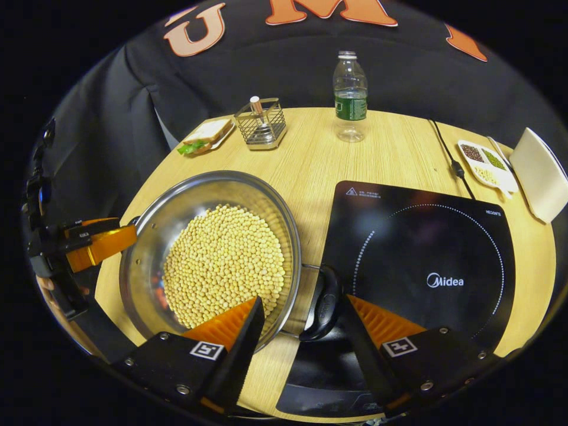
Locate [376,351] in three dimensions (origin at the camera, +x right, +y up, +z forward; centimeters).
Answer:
(4.0, -6.8, 5.7)

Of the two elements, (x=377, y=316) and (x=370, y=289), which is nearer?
(x=377, y=316)

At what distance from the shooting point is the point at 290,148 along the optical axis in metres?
0.362

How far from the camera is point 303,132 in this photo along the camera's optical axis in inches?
15.39

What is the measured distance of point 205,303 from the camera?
0.640ft

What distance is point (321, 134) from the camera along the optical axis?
1.236 feet

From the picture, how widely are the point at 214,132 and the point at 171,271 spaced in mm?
365

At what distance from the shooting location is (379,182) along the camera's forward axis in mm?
270

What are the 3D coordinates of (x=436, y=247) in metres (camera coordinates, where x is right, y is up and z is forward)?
(0.169, -0.039, 0.165)

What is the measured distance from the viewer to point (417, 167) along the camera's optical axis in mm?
276

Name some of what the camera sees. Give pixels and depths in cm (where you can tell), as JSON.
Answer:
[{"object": "white box", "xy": [540, 174]}, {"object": "black induction cooktop", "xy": [422, 248], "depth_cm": 16.9}]

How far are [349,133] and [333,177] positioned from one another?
0.124m

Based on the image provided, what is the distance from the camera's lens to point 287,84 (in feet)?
1.634

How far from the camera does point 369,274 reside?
16.7cm

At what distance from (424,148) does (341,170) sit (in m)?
0.207

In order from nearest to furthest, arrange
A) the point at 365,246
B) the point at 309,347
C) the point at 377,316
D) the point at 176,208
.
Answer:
the point at 377,316 < the point at 309,347 < the point at 365,246 < the point at 176,208

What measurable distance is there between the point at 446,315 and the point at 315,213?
0.217 metres

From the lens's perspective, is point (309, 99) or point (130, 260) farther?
point (309, 99)
